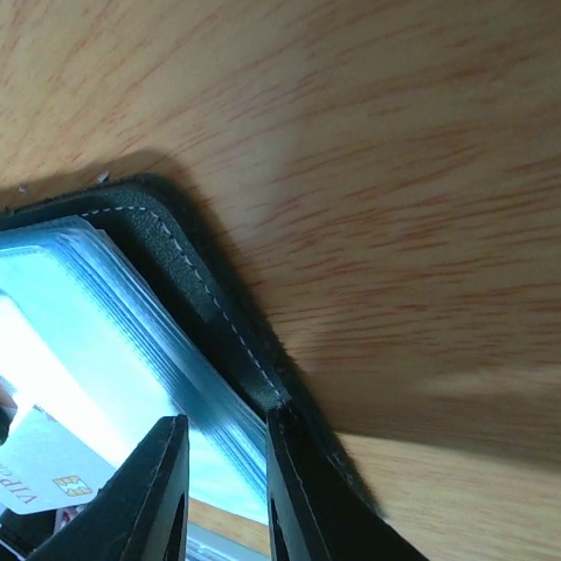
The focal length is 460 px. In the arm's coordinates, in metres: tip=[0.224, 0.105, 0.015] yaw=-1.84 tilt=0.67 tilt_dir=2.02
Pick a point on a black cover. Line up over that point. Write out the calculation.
Black cover: pixel (149, 219)
Spot straight below the gripper: (227, 439)
Error right in the picture: about -0.018 m
Error up in the picture: about 0.049 m
Picture right, in the arm's axes = (cos(yaw), sin(yaw)) = (cos(-1.84), sin(-1.84)) = (-0.266, -0.964)
Picture up, in the arm's axes = (-sin(yaw), cos(yaw)) = (0.964, -0.266)
Move = error right * picture right + error up * picture up = -0.018 * (-0.266, -0.964) + 0.049 * (0.964, -0.266) = (0.052, 0.004) m
Goal = tip + move = (0.224, 0.105) + (0.052, 0.004) = (0.276, 0.109) m
Length of the move = sqrt(0.052^2 + 0.004^2) = 0.052 m
Lined up before the move (within 0.02 m)? 0.052 >= 0.02, so no
